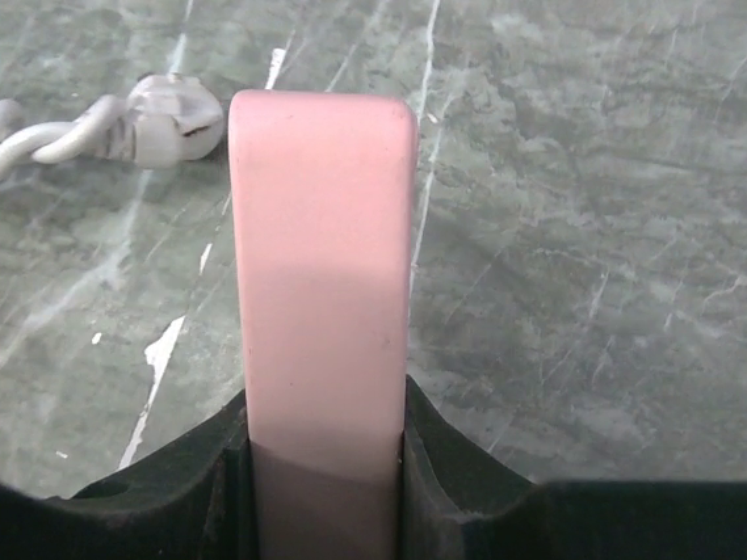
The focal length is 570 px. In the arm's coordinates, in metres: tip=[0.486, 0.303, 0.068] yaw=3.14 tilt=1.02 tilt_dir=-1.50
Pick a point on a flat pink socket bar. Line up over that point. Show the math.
Flat pink socket bar: pixel (322, 224)
Spot straight below the gripper: (336, 383)
Error right in the image: about 0.009 m (as if seen from straight overhead; perspective puts the point's pixel left of the landing spot)
Error up in the image: about 0.022 m
Image right, in the arm's axes = (cos(yaw), sin(yaw)) = (cos(3.14), sin(3.14)) = (-1.000, 0.002)
Image up, in the arm's axes = (-sin(yaw), cos(yaw)) = (-0.002, -1.000)
Move = error right * image right + error up * image up = 0.009 * (-1.000, 0.002) + 0.022 * (-0.002, -1.000) = (-0.009, -0.022) m
New position = tip + move = (0.486, 0.303) + (-0.009, -0.022) = (0.477, 0.281) m
Distance to move = sqrt((-0.009)^2 + (-0.022)^2) = 0.024 m
Lined up before moving (within 0.02 m)? 0.024 >= 0.02, so no
